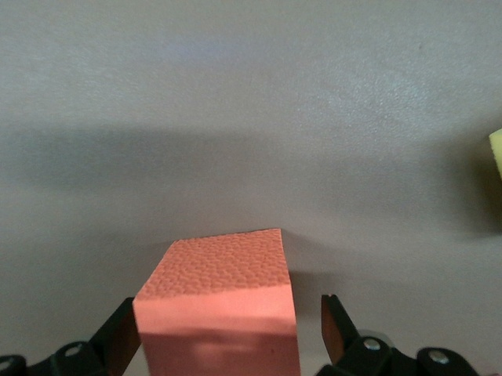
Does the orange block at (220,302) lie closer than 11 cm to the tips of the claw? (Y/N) Y
